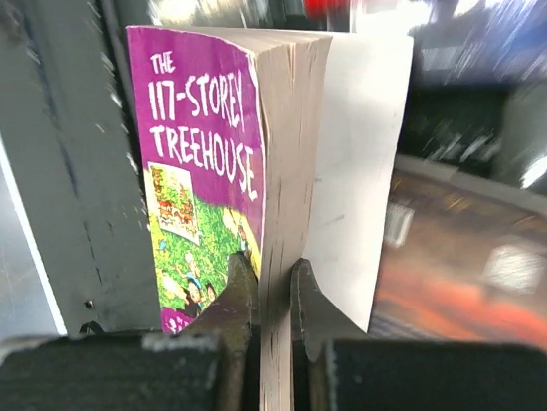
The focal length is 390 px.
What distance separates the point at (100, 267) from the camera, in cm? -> Approx. 33.3cm
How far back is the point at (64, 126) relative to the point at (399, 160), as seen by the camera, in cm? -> Approx. 7.5cm
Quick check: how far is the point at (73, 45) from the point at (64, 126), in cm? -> Approx. 6.1cm
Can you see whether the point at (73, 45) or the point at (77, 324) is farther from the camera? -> The point at (77, 324)
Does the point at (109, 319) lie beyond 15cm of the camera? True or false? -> True
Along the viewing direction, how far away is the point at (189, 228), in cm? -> Approx. 20.4cm
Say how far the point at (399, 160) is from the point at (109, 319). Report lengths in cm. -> Approx. 27.9cm
